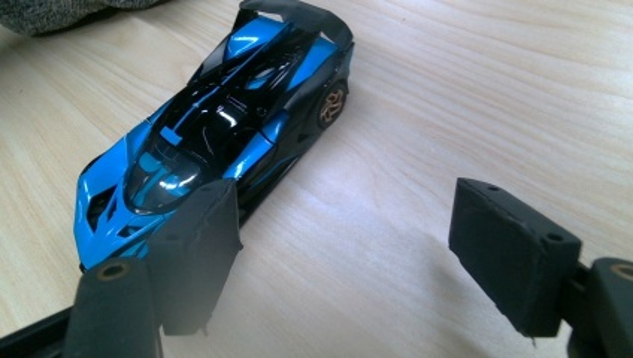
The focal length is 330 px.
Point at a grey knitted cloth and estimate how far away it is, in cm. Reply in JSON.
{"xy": [29, 17], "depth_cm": 22.3}
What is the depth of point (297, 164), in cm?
15.2
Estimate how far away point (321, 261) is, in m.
0.129
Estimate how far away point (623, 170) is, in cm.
12.5
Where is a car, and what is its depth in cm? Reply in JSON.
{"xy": [233, 130], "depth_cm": 12.9}
